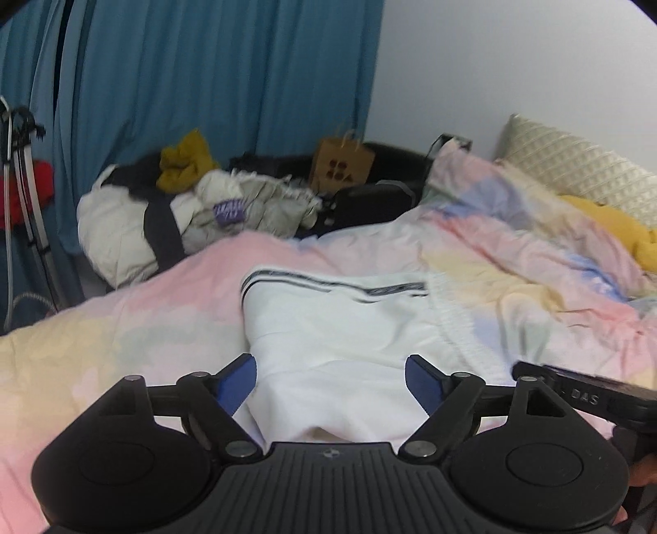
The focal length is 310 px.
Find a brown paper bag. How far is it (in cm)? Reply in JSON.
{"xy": [340, 168], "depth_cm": 159.7}
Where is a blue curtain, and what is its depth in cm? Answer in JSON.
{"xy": [205, 82], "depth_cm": 112.3}
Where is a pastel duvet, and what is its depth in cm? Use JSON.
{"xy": [102, 336], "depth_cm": 37.5}
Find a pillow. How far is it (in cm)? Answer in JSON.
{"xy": [575, 164], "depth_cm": 90.0}
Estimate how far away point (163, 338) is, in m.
0.394
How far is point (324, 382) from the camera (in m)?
0.292
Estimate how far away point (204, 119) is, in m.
1.237
